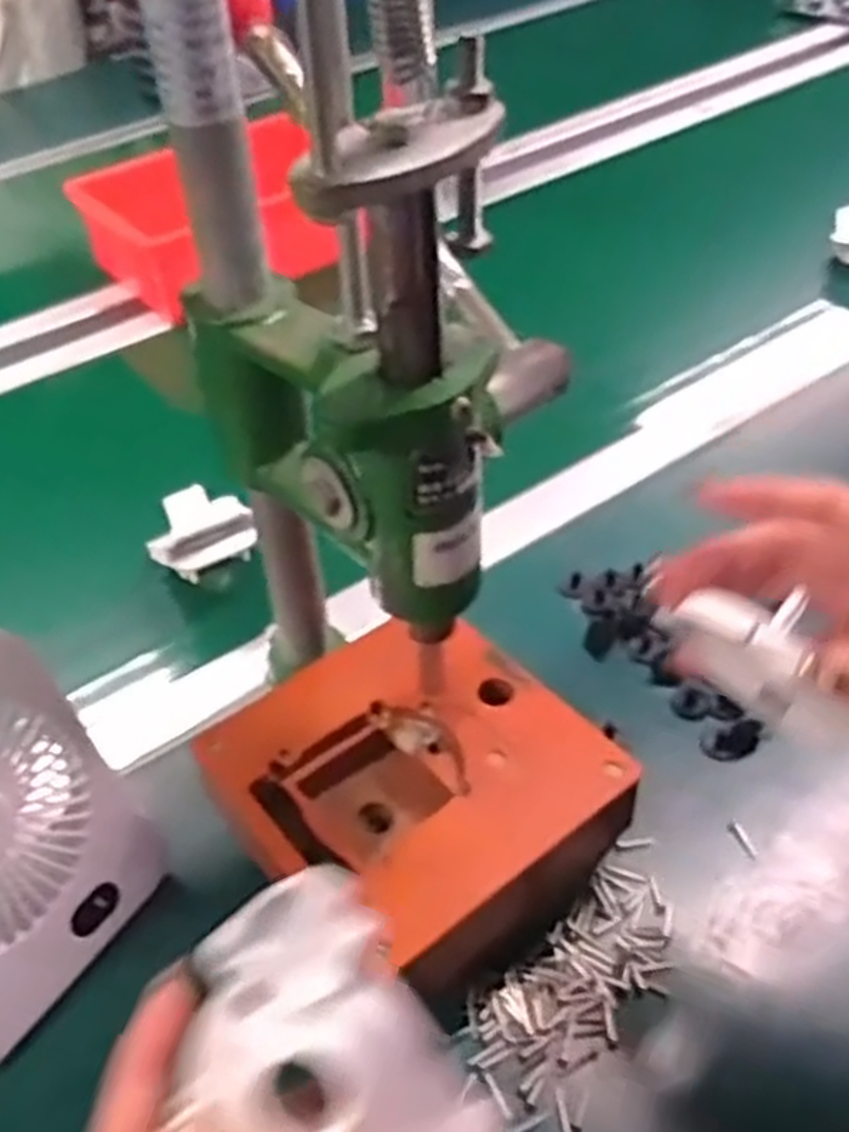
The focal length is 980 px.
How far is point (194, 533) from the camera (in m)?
0.625
